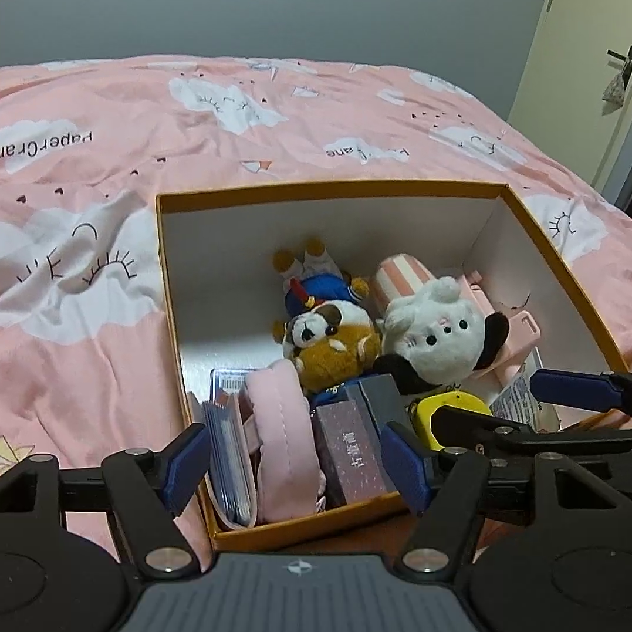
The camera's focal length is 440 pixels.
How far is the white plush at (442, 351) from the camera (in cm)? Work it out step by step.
Actual span ≈ 7.7 cm
Endpoints: (409, 296), (461, 382)
Apparent span = sqrt((461 - 409)^2 + (382 - 296)^2) = 100 px
Distance = focal length * actual span / apparent span = 440 * 7.7 / 100 = 33.9 cm
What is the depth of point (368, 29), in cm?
176.9
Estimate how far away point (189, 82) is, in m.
0.731
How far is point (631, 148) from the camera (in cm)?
145.9
